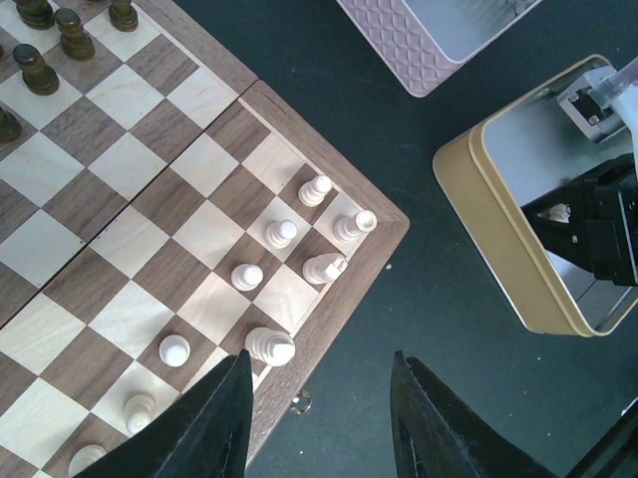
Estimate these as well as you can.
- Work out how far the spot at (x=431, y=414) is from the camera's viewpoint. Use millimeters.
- 64 mm
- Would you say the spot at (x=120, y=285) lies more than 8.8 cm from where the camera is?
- Yes
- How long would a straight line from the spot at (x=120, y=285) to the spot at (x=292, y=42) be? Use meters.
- 0.215 m
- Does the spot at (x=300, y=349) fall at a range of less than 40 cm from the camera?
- Yes
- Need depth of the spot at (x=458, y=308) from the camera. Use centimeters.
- 30.9 cm
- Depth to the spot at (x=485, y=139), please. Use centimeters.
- 34.7 cm
